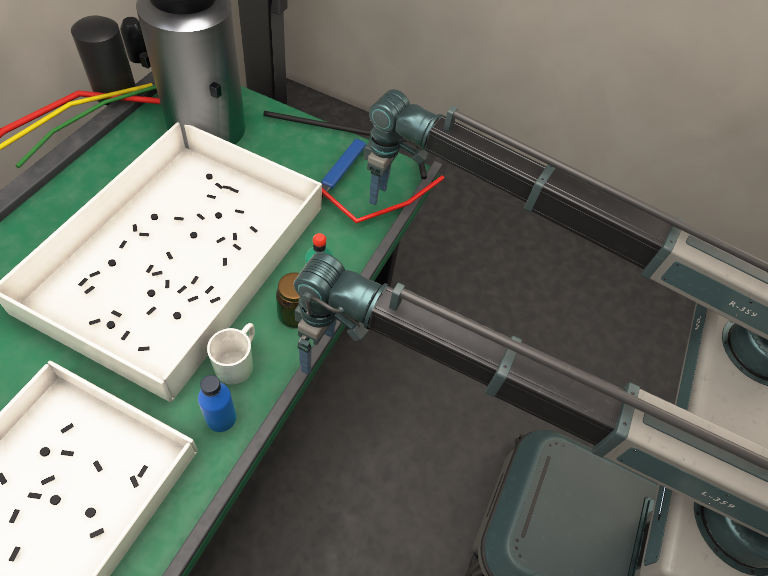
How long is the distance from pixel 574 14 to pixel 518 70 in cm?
30.2

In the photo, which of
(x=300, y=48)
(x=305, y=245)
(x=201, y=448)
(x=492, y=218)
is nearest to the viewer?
(x=201, y=448)

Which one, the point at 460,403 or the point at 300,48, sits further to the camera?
the point at 300,48

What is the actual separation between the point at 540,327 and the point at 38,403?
1668mm

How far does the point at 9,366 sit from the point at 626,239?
46.41 inches

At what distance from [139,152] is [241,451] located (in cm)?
83.2

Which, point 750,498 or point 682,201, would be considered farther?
point 682,201

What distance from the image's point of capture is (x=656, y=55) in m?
2.015

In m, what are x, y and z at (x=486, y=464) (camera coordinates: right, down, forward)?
(0.332, 0.571, 1.890)

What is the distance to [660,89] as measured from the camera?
6.869 feet

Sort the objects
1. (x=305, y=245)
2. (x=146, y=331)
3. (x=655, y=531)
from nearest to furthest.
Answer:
(x=655, y=531) → (x=146, y=331) → (x=305, y=245)

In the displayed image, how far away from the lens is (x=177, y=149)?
1.460 m

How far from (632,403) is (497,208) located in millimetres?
1817

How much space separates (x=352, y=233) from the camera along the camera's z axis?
1.401m

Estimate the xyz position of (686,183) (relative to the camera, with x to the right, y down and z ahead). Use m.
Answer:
(1.200, -0.414, 2.317)

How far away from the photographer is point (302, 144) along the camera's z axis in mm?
1552

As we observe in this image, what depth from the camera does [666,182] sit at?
7.722 ft

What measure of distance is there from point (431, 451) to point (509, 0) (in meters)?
1.606

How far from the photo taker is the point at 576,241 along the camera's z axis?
2469 millimetres

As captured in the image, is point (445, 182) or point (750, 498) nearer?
point (750, 498)

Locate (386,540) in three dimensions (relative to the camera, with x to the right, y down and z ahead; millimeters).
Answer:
(7, 747, 1730)

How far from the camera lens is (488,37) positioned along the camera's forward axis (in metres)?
2.242

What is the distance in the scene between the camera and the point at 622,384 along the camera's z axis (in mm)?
2108
